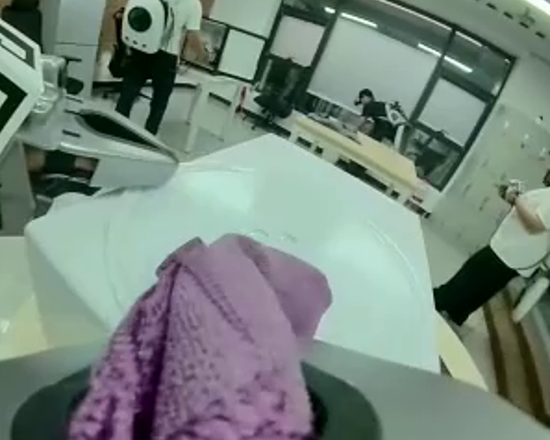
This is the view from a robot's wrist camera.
Camera-to-pixel <439, 235> range? Roughly is fine. 378 cm.
Camera-to-pixel <184, 196> range? Roughly is fine. 24 cm.
Camera-to-pixel <121, 43> range? Roughly is fine. 253 cm.
Camera-to-pixel <165, 48> range? Roughly is fine. 183 cm.
Camera-to-pixel <223, 102> range? Roughly is fine. 461 cm.
Camera-to-pixel <286, 217> range? Roughly is fine. 30 cm.
